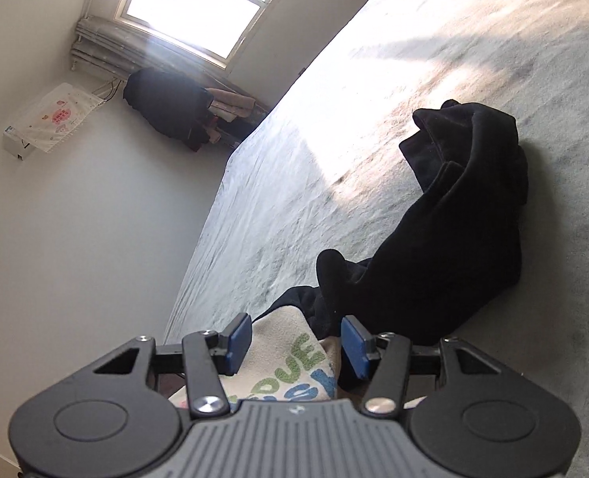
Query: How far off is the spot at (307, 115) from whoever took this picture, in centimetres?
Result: 80.4 centimetres
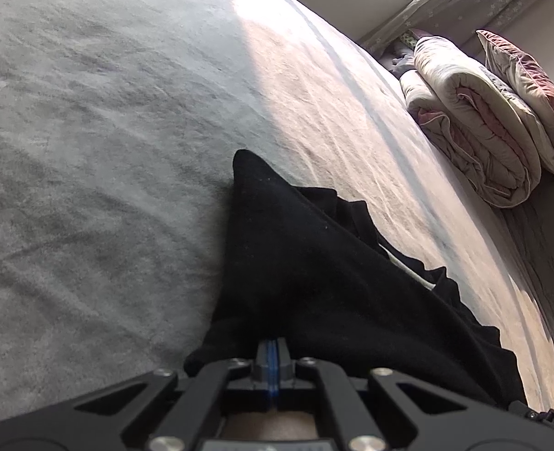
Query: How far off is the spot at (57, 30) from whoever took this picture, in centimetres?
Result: 20.7 centimetres
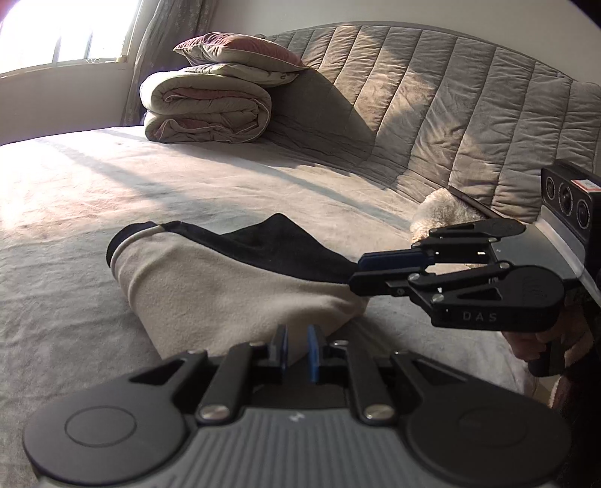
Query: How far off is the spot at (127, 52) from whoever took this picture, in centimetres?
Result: 149.6 centimetres
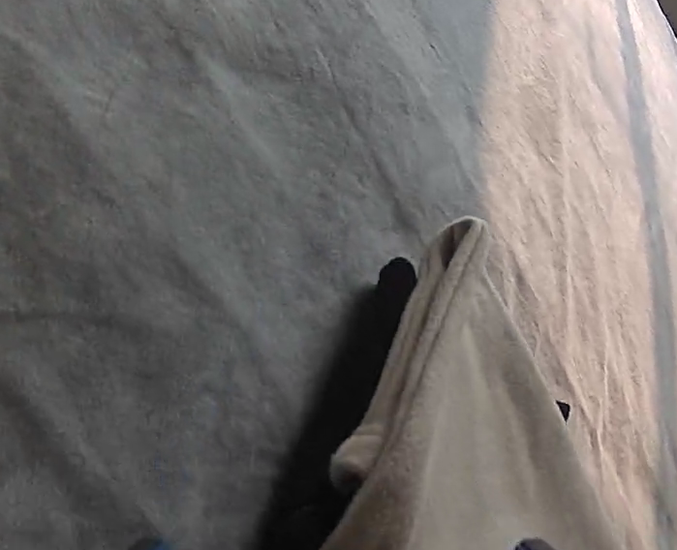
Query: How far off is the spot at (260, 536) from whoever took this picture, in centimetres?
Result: 18.8 centimetres
